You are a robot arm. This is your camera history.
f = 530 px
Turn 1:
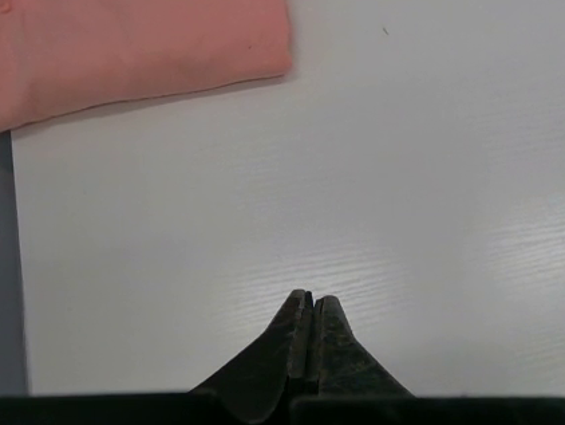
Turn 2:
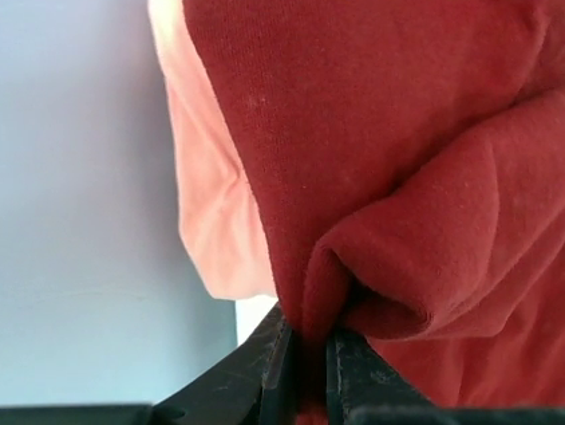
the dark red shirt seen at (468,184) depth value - 5.0 inches
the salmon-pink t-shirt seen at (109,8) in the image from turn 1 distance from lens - 14.6 inches
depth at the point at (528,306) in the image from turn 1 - 12.4 inches
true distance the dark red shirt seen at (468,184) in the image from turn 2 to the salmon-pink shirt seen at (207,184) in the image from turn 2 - 8.7 inches
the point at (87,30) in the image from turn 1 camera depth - 14.5 inches
